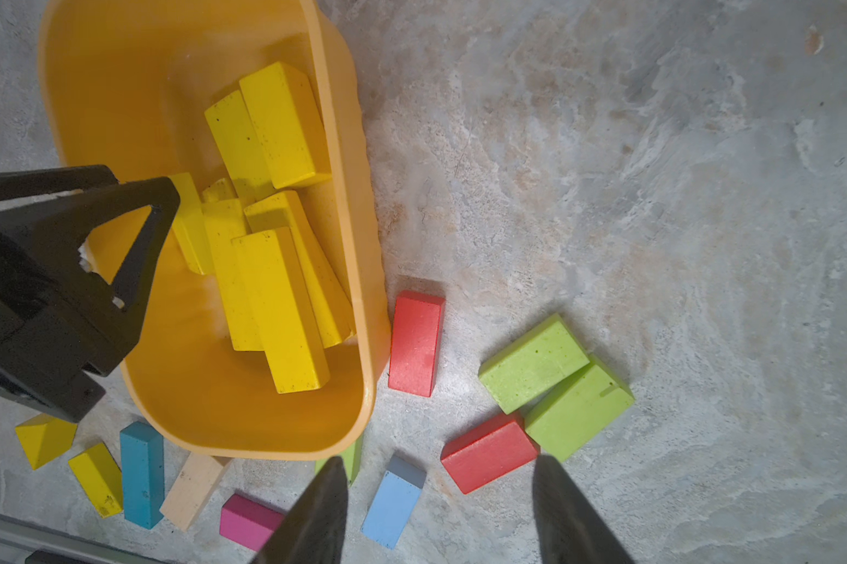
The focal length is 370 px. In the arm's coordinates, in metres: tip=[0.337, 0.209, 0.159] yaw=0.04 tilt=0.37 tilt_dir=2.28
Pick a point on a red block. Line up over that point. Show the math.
Red block: pixel (493, 448)
Going straight down, the gripper lands at: (498, 301)
Error right in the image ≈ 0.001 m
Error up in the image ≈ -0.088 m
Image right, in the arm's axes = (cos(yaw), sin(yaw)) = (cos(0.04), sin(0.04)) = (0.999, 0.040)
Image up, in the arm's axes = (-sin(yaw), cos(yaw)) = (-0.040, 0.999)
Move = error right × image right + error up × image up = 0.001 × (0.999, 0.040) + (-0.088) × (-0.040, 0.999) = (0.005, -0.088) m
New position = tip + move = (0.337, 0.209) + (0.005, -0.088) = (0.342, 0.121) m
Length of the move = √(0.005² + (-0.088)²) = 0.088 m
Already lined up (within 0.02 m)? 0.088 ≥ 0.02, so no
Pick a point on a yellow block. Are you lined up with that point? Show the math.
Yellow block: pixel (268, 260)
Going straight down, the gripper lands at: (498, 301)
Error right in the image ≈ -0.123 m
Error up in the image ≈ 0.029 m
Image right, in the arm's axes = (cos(yaw), sin(yaw)) = (cos(0.04), sin(0.04)) = (0.999, 0.040)
Image up, in the arm's axes = (-sin(yaw), cos(yaw)) = (-0.040, 0.999)
Move = error right × image right + error up × image up = -0.123 × (0.999, 0.040) + 0.029 × (-0.040, 0.999) = (-0.124, 0.024) m
New position = tip + move = (0.337, 0.209) + (-0.124, 0.024) = (0.213, 0.233) m
Length of the move = √((-0.124)² + 0.024²) = 0.126 m
Lined up (within 0.02 m)? 0.126 ≥ 0.02, so no
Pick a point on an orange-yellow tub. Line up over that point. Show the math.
Orange-yellow tub: pixel (177, 14)
Going straight down, the gripper lands at: (498, 301)
Error right in the image ≈ -0.180 m
Error up in the image ≈ 0.155 m
Image right, in the arm's axes = (cos(yaw), sin(yaw)) = (cos(0.04), sin(0.04)) = (0.999, 0.040)
Image up, in the arm's axes = (-sin(yaw), cos(yaw)) = (-0.040, 0.999)
Move = error right × image right + error up × image up = -0.180 × (0.999, 0.040) + 0.155 × (-0.040, 0.999) = (-0.186, 0.148) m
New position = tip + move = (0.337, 0.209) + (-0.186, 0.148) = (0.151, 0.357) m
Length of the move = √((-0.186)² + 0.148²) = 0.238 m
Already lined up (within 0.02 m)? 0.238 ≥ 0.02, so no
